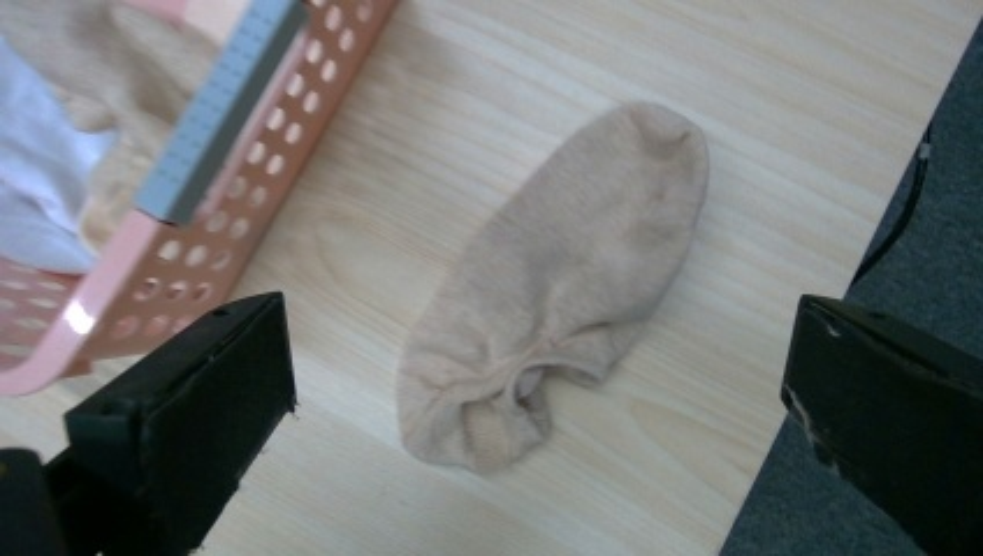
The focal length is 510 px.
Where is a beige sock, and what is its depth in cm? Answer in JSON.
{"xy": [562, 283], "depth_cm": 21.6}
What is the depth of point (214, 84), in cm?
14.5
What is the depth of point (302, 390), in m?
0.22
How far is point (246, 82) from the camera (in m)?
0.15
